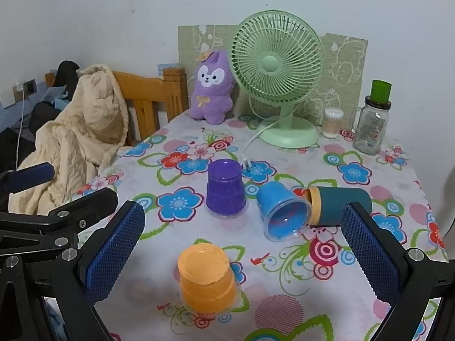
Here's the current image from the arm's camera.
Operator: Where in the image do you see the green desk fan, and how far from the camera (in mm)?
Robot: (277, 73), 477 millimetres
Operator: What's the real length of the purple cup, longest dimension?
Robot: Around 96 millimetres long.
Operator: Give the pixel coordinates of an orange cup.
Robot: (207, 278)
